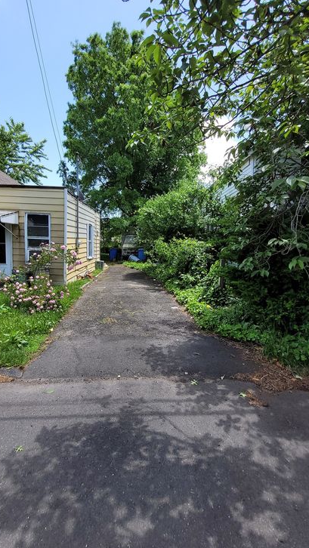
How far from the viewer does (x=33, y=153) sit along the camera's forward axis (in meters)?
24.6

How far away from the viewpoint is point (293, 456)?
80.8 inches

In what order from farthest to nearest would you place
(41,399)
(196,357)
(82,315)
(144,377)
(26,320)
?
(82,315) → (26,320) → (196,357) → (144,377) → (41,399)

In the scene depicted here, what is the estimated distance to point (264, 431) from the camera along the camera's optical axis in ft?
7.58

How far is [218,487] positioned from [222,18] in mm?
3295

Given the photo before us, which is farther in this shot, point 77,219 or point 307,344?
point 77,219

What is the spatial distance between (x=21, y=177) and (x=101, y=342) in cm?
2514

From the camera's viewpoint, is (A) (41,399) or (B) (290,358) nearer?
(A) (41,399)

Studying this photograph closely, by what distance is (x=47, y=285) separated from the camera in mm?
5630

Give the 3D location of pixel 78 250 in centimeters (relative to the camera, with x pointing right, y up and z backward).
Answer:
(-273, 83, -939)

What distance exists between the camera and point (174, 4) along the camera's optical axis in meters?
2.11

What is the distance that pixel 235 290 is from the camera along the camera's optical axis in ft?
15.0

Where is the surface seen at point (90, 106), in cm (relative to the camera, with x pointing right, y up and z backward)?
(-477, 1244, -1925)

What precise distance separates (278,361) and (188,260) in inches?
211

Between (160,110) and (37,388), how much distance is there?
3482 millimetres

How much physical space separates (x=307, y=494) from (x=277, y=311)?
2508 mm

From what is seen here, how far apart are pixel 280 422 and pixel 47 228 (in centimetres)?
704

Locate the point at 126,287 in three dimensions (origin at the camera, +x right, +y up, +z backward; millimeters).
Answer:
(-988, -480, -9180)

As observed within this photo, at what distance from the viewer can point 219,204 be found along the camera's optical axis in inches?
396

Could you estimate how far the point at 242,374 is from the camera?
10.7 feet

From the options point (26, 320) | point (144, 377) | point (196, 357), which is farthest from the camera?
point (26, 320)

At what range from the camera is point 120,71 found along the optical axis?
60.9 feet

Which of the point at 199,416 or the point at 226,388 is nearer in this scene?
the point at 199,416
